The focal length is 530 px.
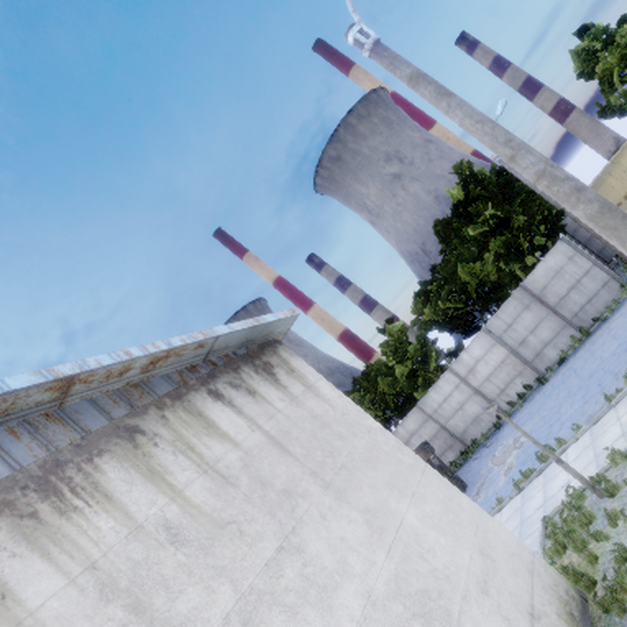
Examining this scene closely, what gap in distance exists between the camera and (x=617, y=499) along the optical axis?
1102 centimetres

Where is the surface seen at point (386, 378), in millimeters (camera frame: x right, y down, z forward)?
(4356, 3915, 30278)

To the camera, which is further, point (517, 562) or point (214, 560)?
point (517, 562)

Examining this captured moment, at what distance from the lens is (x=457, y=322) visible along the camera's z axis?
29568mm

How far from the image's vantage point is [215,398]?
8.44 m

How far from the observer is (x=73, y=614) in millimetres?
4815

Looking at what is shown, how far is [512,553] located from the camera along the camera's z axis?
30.5ft

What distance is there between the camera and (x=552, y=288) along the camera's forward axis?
2399 centimetres

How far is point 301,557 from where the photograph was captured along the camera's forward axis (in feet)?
22.0

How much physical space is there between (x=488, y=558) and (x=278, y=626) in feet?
15.4

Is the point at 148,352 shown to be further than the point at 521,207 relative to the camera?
No

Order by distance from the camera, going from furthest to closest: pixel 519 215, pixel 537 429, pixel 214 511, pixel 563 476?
pixel 519 215 → pixel 537 429 → pixel 563 476 → pixel 214 511

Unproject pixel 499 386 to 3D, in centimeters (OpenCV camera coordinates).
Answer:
(949, 379, 2580)

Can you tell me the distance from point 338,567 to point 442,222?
1080 inches

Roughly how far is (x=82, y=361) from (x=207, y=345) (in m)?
2.37

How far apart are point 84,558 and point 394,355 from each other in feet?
81.1

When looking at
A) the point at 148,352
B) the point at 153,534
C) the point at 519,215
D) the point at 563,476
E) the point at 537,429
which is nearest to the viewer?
the point at 153,534

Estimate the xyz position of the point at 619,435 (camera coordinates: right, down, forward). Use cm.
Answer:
(813, 328, 1320)

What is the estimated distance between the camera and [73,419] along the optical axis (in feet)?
21.8

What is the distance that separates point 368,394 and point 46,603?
2542 cm

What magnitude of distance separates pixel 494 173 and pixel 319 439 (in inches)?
1159

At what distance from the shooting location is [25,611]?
465 centimetres

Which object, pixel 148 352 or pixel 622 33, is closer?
pixel 148 352
